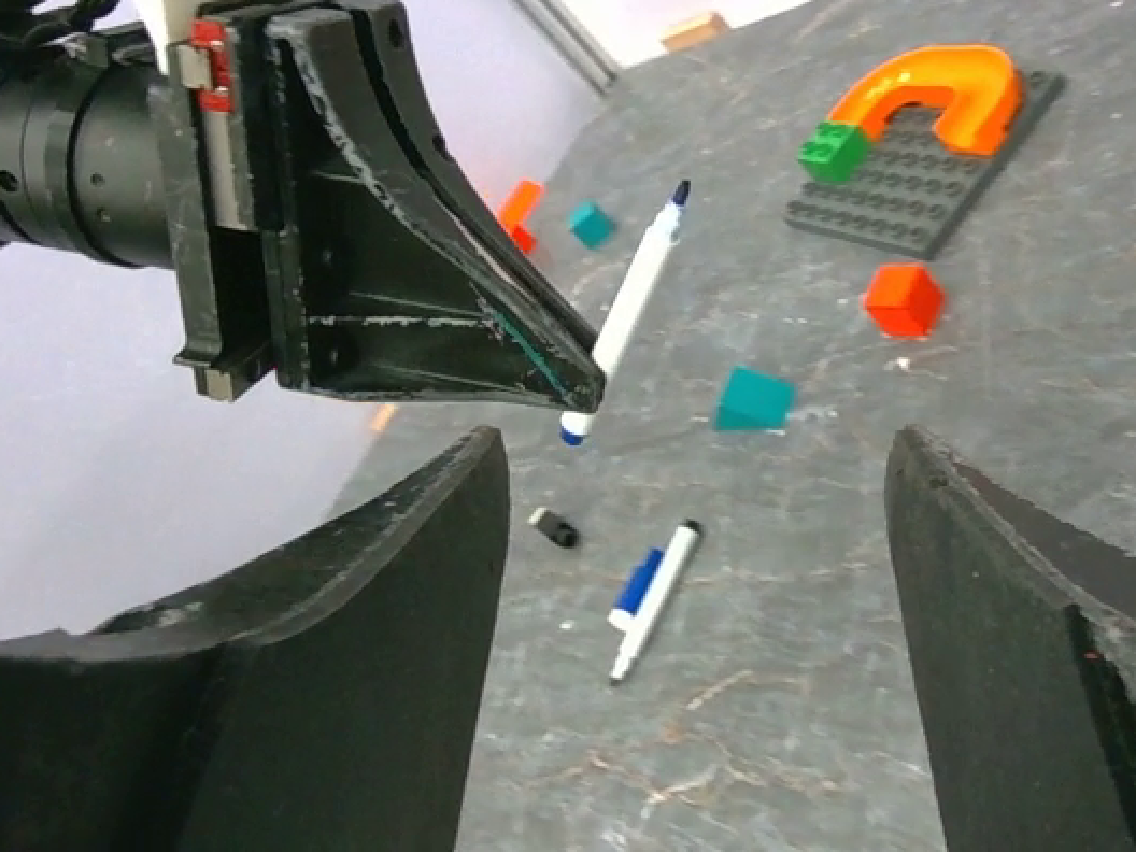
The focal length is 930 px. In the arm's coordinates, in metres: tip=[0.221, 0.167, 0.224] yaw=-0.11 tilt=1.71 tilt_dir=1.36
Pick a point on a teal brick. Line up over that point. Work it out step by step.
Teal brick: pixel (751, 399)
Spot straight below the gripper: right of the image
Error right in the image ≈ -0.122 m
Error up in the image ≈ 0.241 m
Image right, in the arm's axes = (cos(yaw), sin(yaw)) = (cos(-0.11), sin(-0.11)) = (0.994, -0.110)
Image up, in the arm's axes = (-sin(yaw), cos(yaw)) = (0.110, 0.994)
Move = error right × image right + error up × image up = -0.122 × (0.994, -0.110) + 0.241 × (0.110, 0.994) = (-0.095, 0.253) m
New position = tip + move = (0.221, 0.167) + (-0.095, 0.253) = (0.126, 0.420) m
Distance to move = √((-0.095)² + 0.253²) = 0.270 m
Lined up before moving (within 0.02 m)? 0.270 ≥ 0.02, so no
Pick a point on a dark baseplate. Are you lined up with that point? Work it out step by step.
Dark baseplate: pixel (919, 186)
Spot straight below the gripper: right of the image
Error right in the image ≈ -0.006 m
Error up in the image ≈ 0.336 m
Image right, in the arm's axes = (cos(yaw), sin(yaw)) = (cos(-0.11), sin(-0.11)) = (0.994, -0.110)
Image up, in the arm's axes = (-sin(yaw), cos(yaw)) = (0.110, 0.994)
Move = error right × image right + error up × image up = -0.006 × (0.994, -0.110) + 0.336 × (0.110, 0.994) = (0.031, 0.335) m
New position = tip + move = (0.221, 0.167) + (0.031, 0.335) = (0.252, 0.502) m
Distance to move = √(0.031² + 0.335²) = 0.336 m
Lined up (within 0.02 m)? 0.336 ≥ 0.02, so no
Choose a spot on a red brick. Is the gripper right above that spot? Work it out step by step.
Red brick: pixel (902, 297)
Spot straight below the gripper: right of the image
Error right in the image ≈ -0.027 m
Error up in the image ≈ 0.242 m
Image right, in the arm's axes = (cos(yaw), sin(yaw)) = (cos(-0.11), sin(-0.11)) = (0.994, -0.110)
Image up, in the arm's axes = (-sin(yaw), cos(yaw)) = (0.110, 0.994)
Move = error right × image right + error up × image up = -0.027 × (0.994, -0.110) + 0.242 × (0.110, 0.994) = (0.000, 0.244) m
New position = tip + move = (0.221, 0.167) + (0.000, 0.244) = (0.221, 0.411) m
Distance to move = √(0.000² + 0.244²) = 0.244 m
Lined up (within 0.02 m)? 0.244 ≥ 0.02, so no
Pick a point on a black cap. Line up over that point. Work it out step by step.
Black cap: pixel (554, 526)
Spot straight below the gripper: right of the image
Error right in the image ≈ -0.264 m
Error up in the image ≈ 0.227 m
Image right, in the arm's axes = (cos(yaw), sin(yaw)) = (cos(-0.11), sin(-0.11)) = (0.994, -0.110)
Image up, in the arm's axes = (-sin(yaw), cos(yaw)) = (0.110, 0.994)
Move = error right × image right + error up × image up = -0.264 × (0.994, -0.110) + 0.227 × (0.110, 0.994) = (-0.237, 0.255) m
New position = tip + move = (0.221, 0.167) + (-0.237, 0.255) = (-0.016, 0.422) m
Distance to move = √((-0.237)² + 0.255²) = 0.348 m
Lined up before moving (within 0.02 m)? 0.348 ≥ 0.02, so no
